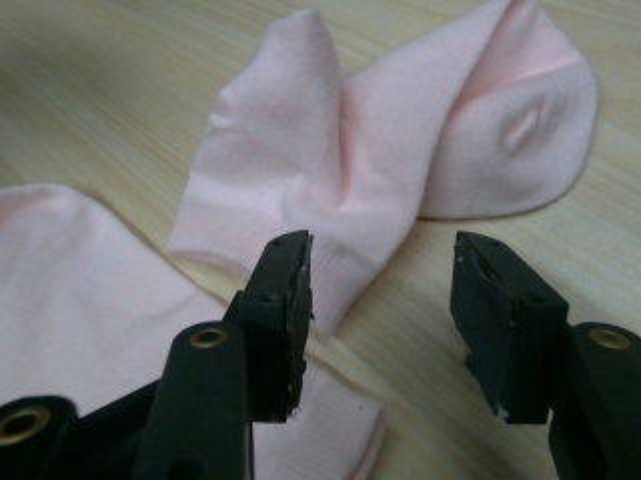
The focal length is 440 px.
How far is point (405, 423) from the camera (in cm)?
11.1
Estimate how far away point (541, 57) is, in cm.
13.3
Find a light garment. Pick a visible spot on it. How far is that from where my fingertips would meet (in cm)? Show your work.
Where the fingertips would meet: pixel (378, 265), depth ≈ 11.2 cm
Light garment: pixel (445, 135), depth ≈ 12.2 cm
Ahead = object depth − fingertip depth = 12.2 − 11.2 = 1.0 cm
Right of the fingertips ≈ 2.0 cm
Down from the fingertips ≈ -3.6 cm
Distance = √(ahead² + right² + down²) = √(1.0² + 2.0² + (-3.6)²) = 4.2 cm
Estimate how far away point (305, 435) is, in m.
0.11
